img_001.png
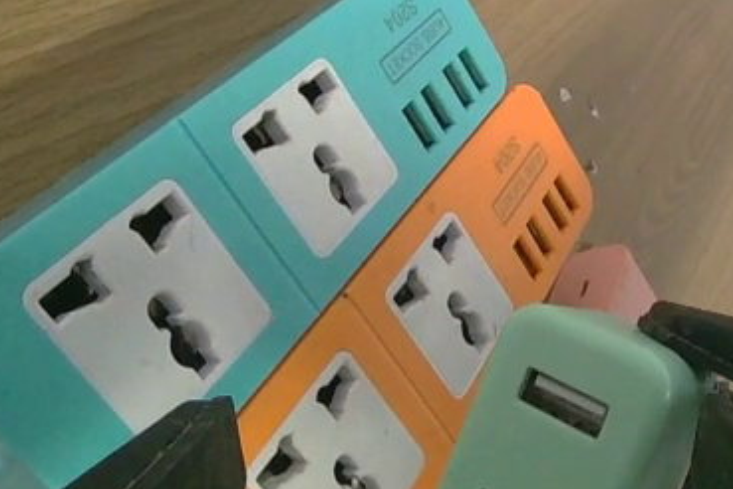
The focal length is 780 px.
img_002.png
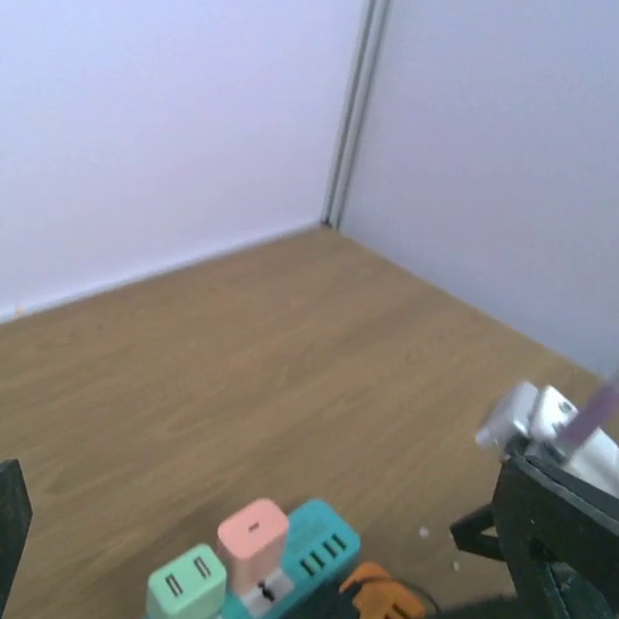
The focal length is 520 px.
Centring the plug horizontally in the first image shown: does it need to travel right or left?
Left.
